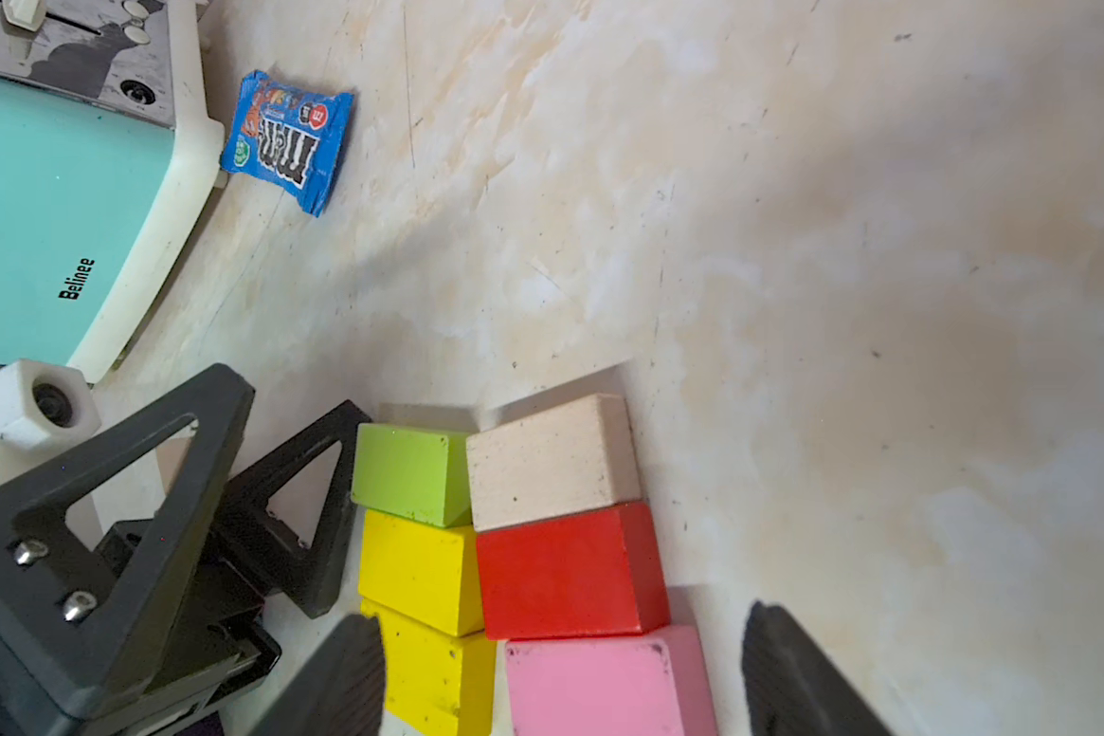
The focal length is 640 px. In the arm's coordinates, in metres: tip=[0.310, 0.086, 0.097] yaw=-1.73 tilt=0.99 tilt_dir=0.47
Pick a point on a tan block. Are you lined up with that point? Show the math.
Tan block: at (553, 463)
Where the gripper would land if lowered vertically: (801, 583)
Offset right in the picture: about -0.069 m
Offset up in the picture: about 0.027 m
Picture right, in the arm's axes = (cos(yaw), sin(yaw)) = (cos(-1.73), sin(-1.73)) = (-0.159, -0.987)
Picture up, in the arm's axes = (-sin(yaw), cos(yaw)) = (0.987, -0.159)
Move = offset right * picture right + offset up * picture up = -0.069 * (-0.159, -0.987) + 0.027 * (0.987, -0.159) = (0.038, 0.064) m
Target = tip + move = (0.310, 0.086) + (0.038, 0.064) = (0.348, 0.150) m
Length of the move = sqrt(0.038^2 + 0.064^2) = 0.074 m
Lined up (within 0.02 m)? 0.074 >= 0.02, so no
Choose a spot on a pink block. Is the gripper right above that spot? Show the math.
Pink block: at (610, 700)
Where the gripper would land if lowered vertically: (801, 583)
Offset right in the picture: about -0.049 m
Offset up in the picture: about -0.030 m
Picture right, in the arm's axes = (cos(yaw), sin(yaw)) = (cos(-1.73), sin(-1.73)) = (-0.159, -0.987)
Picture up, in the arm's axes = (-sin(yaw), cos(yaw)) = (0.987, -0.159)
Move = offset right * picture right + offset up * picture up = -0.049 * (-0.159, -0.987) + (-0.030) * (0.987, -0.159) = (-0.022, 0.053) m
Target = tip + move = (0.310, 0.086) + (-0.022, 0.053) = (0.288, 0.139) m
Length of the move = sqrt((-0.022)^2 + 0.053^2) = 0.057 m
Lined up (within 0.02 m)? 0.057 >= 0.02, so no
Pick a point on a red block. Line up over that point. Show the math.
Red block: at (572, 574)
Where the gripper would land if lowered vertically: (801, 583)
Offset right in the picture: about -0.061 m
Offset up in the picture: about -0.002 m
Picture right, in the arm's axes = (cos(yaw), sin(yaw)) = (cos(-1.73), sin(-1.73)) = (-0.159, -0.987)
Picture up, in the arm's axes = (-sin(yaw), cos(yaw)) = (0.987, -0.159)
Move = offset right * picture right + offset up * picture up = -0.061 * (-0.159, -0.987) + (-0.002) * (0.987, -0.159) = (0.008, 0.061) m
Target = tip + move = (0.310, 0.086) + (0.008, 0.061) = (0.318, 0.147) m
Length of the move = sqrt(0.008^2 + 0.061^2) = 0.062 m
Lined up before moving (within 0.02 m)? 0.062 >= 0.02, so no
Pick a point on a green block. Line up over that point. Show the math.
Green block: at (407, 463)
Where the gripper would land if lowered vertically: (801, 583)
Offset right in the picture: about -0.141 m
Offset up in the picture: about 0.028 m
Picture right, in the arm's axes = (cos(yaw), sin(yaw)) = (cos(-1.73), sin(-1.73)) = (-0.159, -0.987)
Picture up, in the arm's axes = (-sin(yaw), cos(yaw)) = (0.987, -0.159)
Move = offset right * picture right + offset up * picture up = -0.141 * (-0.159, -0.987) + 0.028 * (0.987, -0.159) = (0.050, 0.135) m
Target = tip + move = (0.310, 0.086) + (0.050, 0.135) = (0.360, 0.221) m
Length of the move = sqrt(0.050^2 + 0.135^2) = 0.144 m
Lined up before moving (within 0.02 m)? 0.144 >= 0.02, so no
